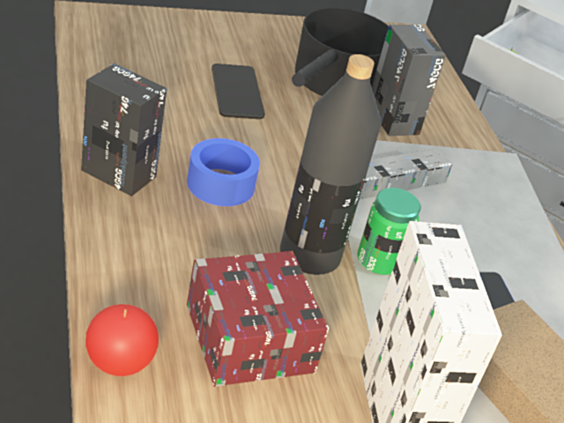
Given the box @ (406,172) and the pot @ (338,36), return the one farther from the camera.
The pot
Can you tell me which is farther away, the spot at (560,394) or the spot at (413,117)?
The spot at (413,117)
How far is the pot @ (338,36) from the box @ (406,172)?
0.4m
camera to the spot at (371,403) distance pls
1.1m
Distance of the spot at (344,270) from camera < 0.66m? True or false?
False
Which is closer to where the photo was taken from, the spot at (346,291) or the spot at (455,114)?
The spot at (346,291)
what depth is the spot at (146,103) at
1.3m
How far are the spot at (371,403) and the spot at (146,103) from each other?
0.5m
